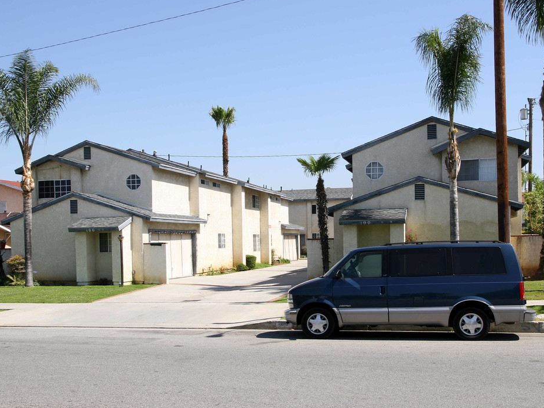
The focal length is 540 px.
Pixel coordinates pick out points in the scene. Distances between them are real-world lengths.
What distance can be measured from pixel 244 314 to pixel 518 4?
1161 centimetres

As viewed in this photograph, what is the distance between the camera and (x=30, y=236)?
2280 cm

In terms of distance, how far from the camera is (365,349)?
9418mm

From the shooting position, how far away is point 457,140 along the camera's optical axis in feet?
70.3

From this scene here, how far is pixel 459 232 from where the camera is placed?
2077cm

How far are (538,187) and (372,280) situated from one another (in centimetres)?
2820

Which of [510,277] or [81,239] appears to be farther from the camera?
[81,239]

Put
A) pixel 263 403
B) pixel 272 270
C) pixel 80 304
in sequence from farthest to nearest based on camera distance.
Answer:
1. pixel 272 270
2. pixel 80 304
3. pixel 263 403

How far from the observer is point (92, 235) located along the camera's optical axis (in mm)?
24096

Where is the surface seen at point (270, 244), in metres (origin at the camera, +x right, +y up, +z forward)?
(-0.12, -2.89, 38.48)

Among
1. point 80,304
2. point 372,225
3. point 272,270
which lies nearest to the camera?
point 80,304

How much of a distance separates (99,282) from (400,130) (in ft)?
49.7

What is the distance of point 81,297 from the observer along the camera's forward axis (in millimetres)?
19016

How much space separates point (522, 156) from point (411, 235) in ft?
22.1

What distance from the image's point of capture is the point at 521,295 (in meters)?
9.81

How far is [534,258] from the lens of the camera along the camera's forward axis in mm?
19580

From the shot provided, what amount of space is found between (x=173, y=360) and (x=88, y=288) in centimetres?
1442

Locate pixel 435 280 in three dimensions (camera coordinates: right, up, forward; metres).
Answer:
(3.10, -1.45, 10.10)

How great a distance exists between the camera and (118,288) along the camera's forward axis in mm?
21459

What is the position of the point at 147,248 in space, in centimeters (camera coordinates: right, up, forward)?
(-542, -194, 2357)

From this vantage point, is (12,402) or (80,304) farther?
(80,304)

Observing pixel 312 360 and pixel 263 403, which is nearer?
pixel 263 403

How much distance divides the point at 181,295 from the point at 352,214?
732cm
